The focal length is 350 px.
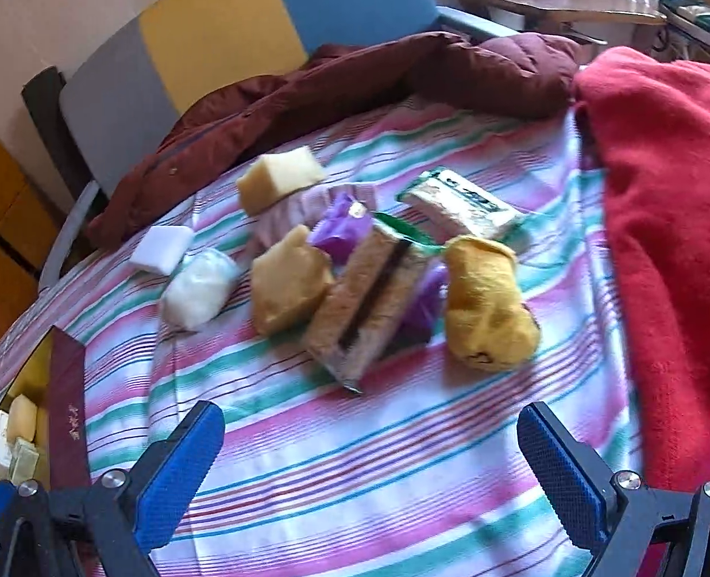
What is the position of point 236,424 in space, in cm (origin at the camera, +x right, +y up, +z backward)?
(-8.5, -9.6, -22.9)

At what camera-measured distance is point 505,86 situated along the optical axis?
0.29 meters

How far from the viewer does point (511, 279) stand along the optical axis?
17.6cm

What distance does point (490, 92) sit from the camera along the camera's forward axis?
0.31 metres

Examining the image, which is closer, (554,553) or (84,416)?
(554,553)

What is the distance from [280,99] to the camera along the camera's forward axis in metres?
0.40

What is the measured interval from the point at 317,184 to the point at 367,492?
0.803 ft

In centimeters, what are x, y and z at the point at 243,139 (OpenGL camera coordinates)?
(-14.7, 19.5, -42.1)

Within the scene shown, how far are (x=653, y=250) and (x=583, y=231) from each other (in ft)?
0.19

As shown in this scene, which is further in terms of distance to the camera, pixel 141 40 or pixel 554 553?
pixel 141 40

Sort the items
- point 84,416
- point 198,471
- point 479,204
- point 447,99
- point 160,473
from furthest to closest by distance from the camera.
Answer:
point 447,99 → point 84,416 → point 479,204 → point 198,471 → point 160,473

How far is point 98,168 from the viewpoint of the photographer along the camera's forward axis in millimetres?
857

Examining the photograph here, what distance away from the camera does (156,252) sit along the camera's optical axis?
0.35m

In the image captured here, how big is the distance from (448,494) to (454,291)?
11.4 cm

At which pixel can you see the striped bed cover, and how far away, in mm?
(372,472), 186 mm

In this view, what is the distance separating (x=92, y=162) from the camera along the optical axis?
840mm

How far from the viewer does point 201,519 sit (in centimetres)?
19.0

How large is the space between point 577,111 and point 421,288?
0.891 feet
